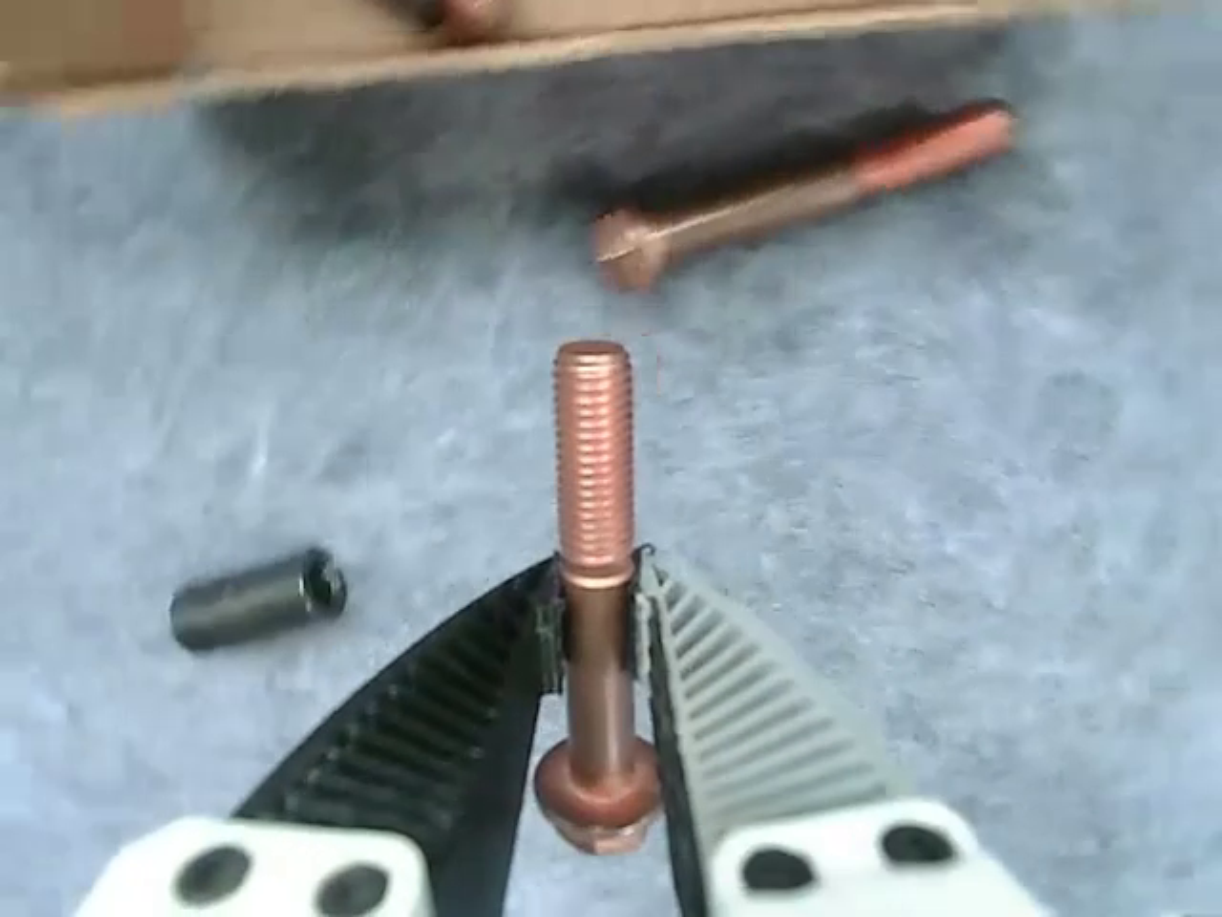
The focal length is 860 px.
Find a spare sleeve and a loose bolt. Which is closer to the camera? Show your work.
Spare sleeve: pixel (258, 597), depth ~ 19.0 cm
Loose bolt: pixel (802, 186), depth ~ 16.2 cm
Comparison: 16.2 < 19.0
Closer: loose bolt
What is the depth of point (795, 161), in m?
0.16
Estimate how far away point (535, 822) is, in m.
0.23
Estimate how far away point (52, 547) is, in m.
0.20
